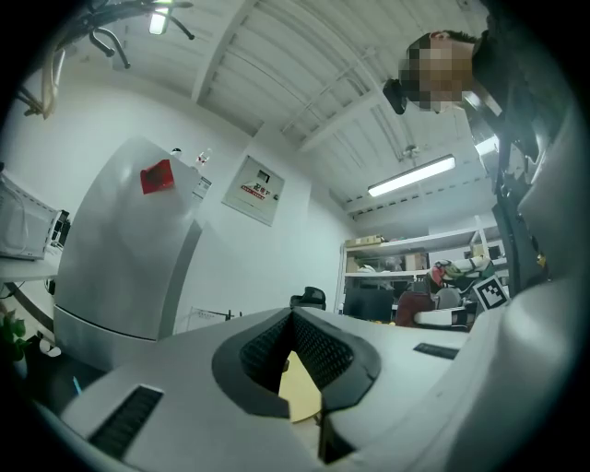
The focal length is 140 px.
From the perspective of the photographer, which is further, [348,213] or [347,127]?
[348,213]

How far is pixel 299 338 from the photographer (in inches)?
3.49

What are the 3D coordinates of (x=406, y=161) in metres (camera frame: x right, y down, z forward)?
(1.621, -1.072, 1.539)

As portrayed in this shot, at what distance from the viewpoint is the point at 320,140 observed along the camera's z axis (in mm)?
1474

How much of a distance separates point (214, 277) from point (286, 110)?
1901 millimetres

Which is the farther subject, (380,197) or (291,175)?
(380,197)

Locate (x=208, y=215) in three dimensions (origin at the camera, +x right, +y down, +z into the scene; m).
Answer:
(-0.616, -0.151, 0.915)

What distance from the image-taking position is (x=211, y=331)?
64 mm

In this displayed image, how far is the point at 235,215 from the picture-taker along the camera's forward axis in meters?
1.047

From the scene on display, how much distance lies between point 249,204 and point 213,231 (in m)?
0.381

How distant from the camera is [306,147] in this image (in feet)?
5.236

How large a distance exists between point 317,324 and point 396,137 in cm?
219.1

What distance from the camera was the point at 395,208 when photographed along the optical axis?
235.7 cm

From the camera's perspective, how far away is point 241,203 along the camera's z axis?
1090 millimetres

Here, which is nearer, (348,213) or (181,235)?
(181,235)

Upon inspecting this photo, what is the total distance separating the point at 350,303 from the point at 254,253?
1355mm

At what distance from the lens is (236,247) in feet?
3.335
